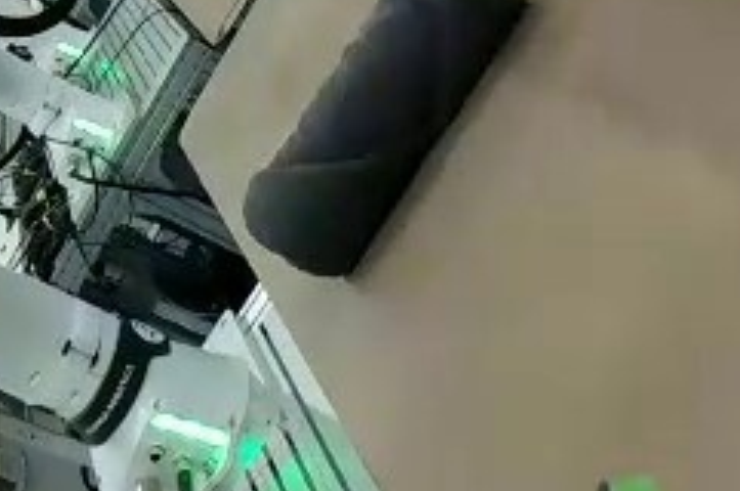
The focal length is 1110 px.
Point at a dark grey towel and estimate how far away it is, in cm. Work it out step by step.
Pixel: (443, 16)
Edges: (332, 76), (435, 143)
Size in the image = sqrt((435 - 332)^2 + (143 - 76)^2) = 123 px
Actual size ≈ 7.5 cm
Distance = focal length * actual size / size in the image = 1110 * 7.5 / 123 = 67.7 cm
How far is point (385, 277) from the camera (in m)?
0.672
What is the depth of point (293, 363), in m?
1.051
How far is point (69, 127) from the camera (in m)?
2.117
